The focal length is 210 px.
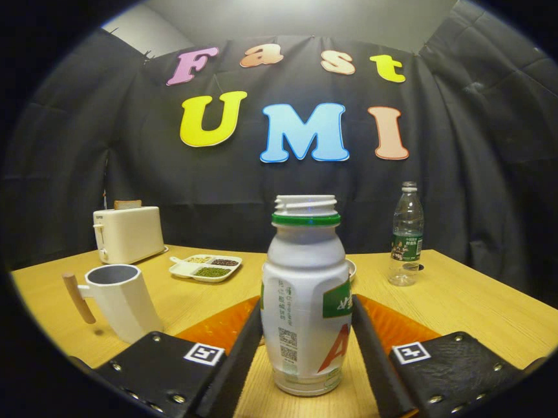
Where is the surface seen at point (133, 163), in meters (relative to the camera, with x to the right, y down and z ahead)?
(-0.772, -0.272, 0.895)

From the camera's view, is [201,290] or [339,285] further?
[201,290]

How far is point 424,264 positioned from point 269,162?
0.672 meters

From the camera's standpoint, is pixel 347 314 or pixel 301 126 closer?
pixel 347 314

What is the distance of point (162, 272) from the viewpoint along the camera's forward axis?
1.546 ft

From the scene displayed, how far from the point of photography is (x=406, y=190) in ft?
1.152

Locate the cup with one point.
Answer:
[118,302]

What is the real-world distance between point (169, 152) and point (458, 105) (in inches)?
54.34

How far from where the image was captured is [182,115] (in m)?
0.859

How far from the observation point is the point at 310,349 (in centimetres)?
9.5

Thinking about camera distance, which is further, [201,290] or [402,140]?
[402,140]

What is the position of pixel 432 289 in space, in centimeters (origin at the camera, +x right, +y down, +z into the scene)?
(28.8, 17.8, 30.0)

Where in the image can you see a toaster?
[127, 234]

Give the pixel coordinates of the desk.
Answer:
(473, 310)

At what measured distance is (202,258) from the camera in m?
0.546

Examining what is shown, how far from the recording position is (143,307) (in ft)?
0.615

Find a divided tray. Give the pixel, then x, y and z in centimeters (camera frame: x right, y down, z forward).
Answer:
[206, 267], at (-18.1, 16.0, 48.2)

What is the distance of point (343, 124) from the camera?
2.556 feet

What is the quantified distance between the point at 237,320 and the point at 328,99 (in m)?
0.943

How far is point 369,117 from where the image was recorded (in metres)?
0.766

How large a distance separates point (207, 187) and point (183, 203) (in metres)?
0.137

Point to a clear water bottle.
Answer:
(407, 234)
